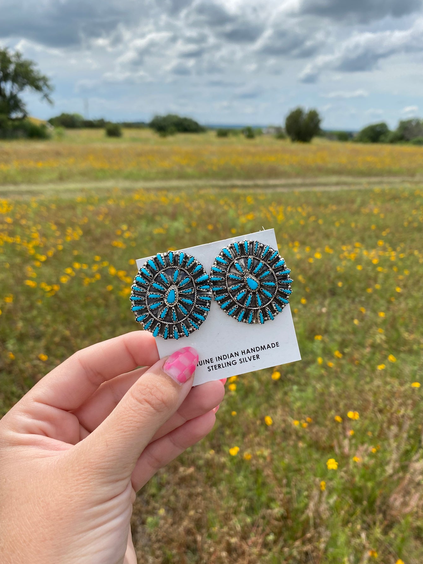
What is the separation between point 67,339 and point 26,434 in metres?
2.35

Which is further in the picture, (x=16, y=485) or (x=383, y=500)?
(x=383, y=500)

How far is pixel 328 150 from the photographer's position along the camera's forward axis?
27.9 meters

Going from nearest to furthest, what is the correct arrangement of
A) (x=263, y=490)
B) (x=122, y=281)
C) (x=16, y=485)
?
(x=16, y=485)
(x=263, y=490)
(x=122, y=281)

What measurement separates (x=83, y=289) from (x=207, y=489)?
3044 mm

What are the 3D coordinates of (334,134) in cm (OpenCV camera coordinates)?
(2401, -2876, 6686)

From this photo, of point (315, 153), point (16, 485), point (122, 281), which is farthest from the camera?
point (315, 153)

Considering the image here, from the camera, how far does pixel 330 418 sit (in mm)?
2664

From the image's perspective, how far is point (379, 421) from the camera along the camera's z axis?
254 cm

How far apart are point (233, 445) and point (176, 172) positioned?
14.2 metres

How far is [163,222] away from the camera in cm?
717

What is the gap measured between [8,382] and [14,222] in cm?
474

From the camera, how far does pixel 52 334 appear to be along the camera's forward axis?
12.3 ft

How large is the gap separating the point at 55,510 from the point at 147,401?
1.56ft

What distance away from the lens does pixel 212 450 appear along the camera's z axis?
8.35 ft

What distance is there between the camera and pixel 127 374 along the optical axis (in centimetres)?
199

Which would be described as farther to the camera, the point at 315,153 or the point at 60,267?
the point at 315,153

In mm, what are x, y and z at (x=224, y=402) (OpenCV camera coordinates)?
(118, 1059, 2979)

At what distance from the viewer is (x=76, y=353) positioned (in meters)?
1.78

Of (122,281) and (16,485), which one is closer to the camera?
(16,485)

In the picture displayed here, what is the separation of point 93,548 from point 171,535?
1019 mm

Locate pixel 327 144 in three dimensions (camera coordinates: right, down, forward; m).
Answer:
(13.12, -15.56, 38.72)

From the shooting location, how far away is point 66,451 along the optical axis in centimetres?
135
